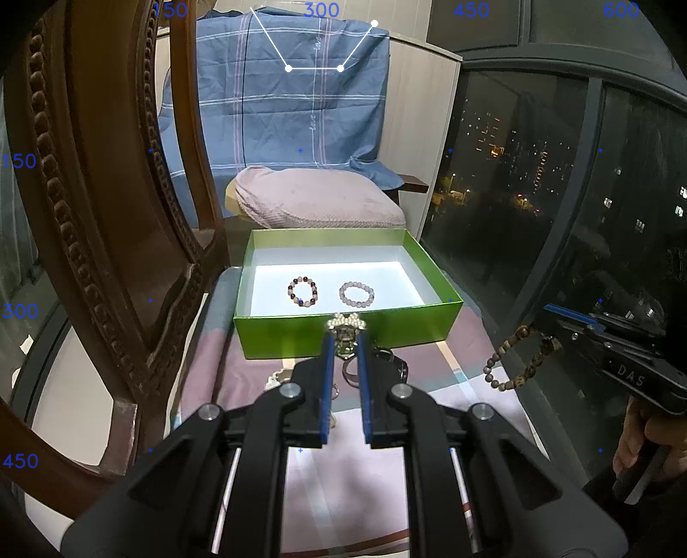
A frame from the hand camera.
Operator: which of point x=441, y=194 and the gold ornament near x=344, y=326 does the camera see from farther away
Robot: Point x=441, y=194
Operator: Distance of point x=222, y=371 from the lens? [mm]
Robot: 270 millimeters
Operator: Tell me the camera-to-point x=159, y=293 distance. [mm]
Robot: 197 millimeters
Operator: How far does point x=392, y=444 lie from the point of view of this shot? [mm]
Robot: 61 millimeters
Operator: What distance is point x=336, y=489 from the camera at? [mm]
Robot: 179 millimeters
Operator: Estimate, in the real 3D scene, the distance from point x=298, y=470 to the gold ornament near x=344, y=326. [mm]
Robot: 175 millimeters
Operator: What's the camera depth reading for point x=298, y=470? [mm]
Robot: 191 millimeters
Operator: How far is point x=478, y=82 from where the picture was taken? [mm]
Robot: 852 millimeters
